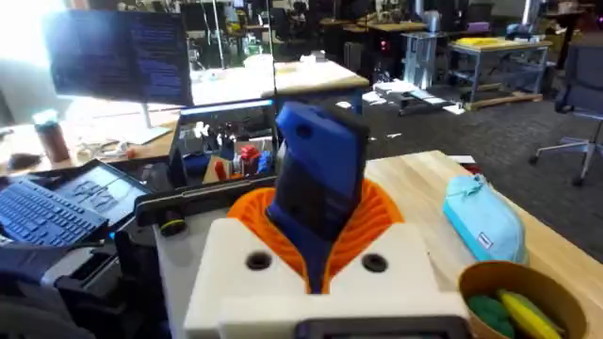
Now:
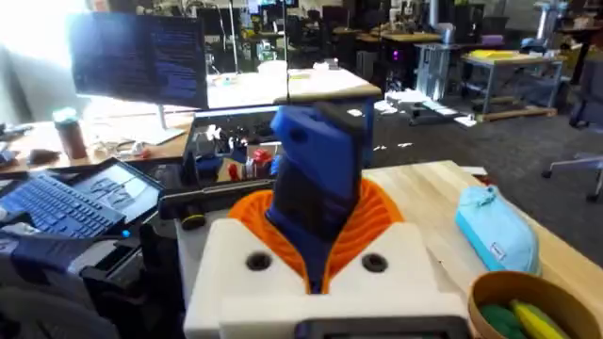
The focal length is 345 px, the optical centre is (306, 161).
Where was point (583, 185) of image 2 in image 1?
[569, 170]
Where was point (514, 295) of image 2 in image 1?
[501, 284]
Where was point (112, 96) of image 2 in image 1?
[93, 96]
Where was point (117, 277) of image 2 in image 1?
[94, 286]
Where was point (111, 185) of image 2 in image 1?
[94, 188]
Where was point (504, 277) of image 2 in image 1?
[492, 267]
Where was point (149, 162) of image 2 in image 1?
[134, 162]
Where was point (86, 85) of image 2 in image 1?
[66, 85]
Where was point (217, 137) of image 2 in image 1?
[205, 133]
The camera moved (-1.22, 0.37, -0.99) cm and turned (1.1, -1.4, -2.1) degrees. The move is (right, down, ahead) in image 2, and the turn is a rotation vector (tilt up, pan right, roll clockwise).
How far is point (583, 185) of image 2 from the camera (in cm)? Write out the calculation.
Match in image 1: (569, 170)
Lens distortion: small
Corrected for the turn = (569, 170) rotated by (-1.1, 1.4, 2.1) degrees = (582, 187)
Parallax in y = 187 - 185 = 2 px, too small to triangulate
Depth ~ 243.6 cm
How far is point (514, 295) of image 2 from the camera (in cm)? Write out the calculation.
Match in image 1: (501, 284)
Lens distortion: small
Corrected for the turn = (501, 284) rotated by (-1.1, 1.4, 2.1) degrees = (509, 301)
Parallax in y = 301 - 295 = 6 px, too small to triangulate
Depth ~ 41.3 cm
